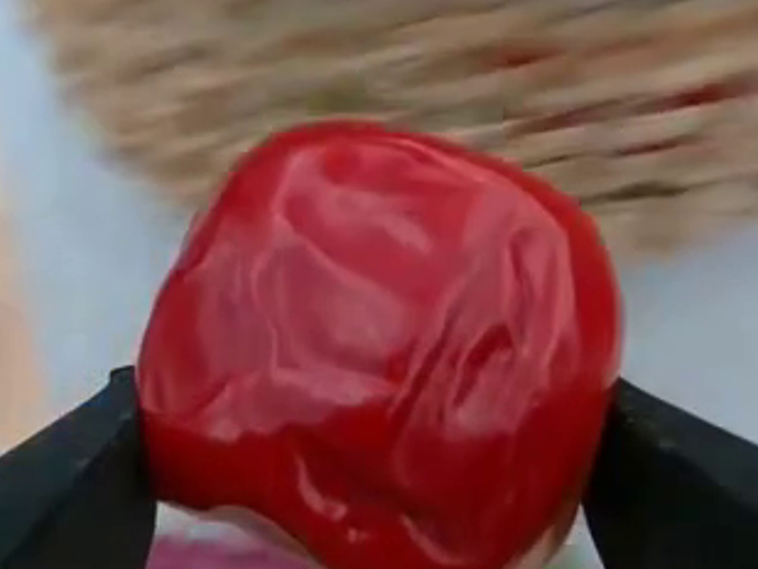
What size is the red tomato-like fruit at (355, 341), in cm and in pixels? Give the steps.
Actual size ≈ 5.1 cm
Endpoints: (180, 255), (592, 458)
Apparent size = √((592 − 180)² + (458 − 255)²) = 459 px
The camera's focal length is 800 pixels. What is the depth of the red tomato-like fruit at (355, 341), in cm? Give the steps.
Distance = focal length × actual size ÷ apparent size = 800 × 5.1 ÷ 459 = 8.9 cm
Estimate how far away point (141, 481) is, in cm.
9.1
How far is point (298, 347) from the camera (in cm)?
8.3
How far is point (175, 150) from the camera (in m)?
0.185
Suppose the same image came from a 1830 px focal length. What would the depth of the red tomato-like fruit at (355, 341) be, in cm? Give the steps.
Distance = focal length × actual size ÷ apparent size = 1830 × 5.1 ÷ 459 = 20.3 cm
